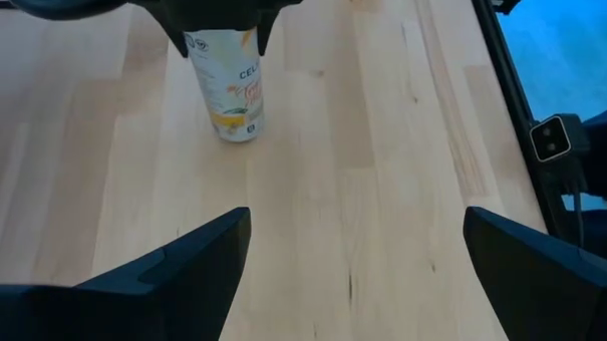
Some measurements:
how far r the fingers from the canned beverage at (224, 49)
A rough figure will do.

approx 19 centimetres

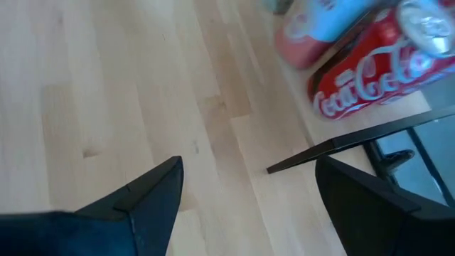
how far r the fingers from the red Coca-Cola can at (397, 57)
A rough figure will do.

approx 15 centimetres

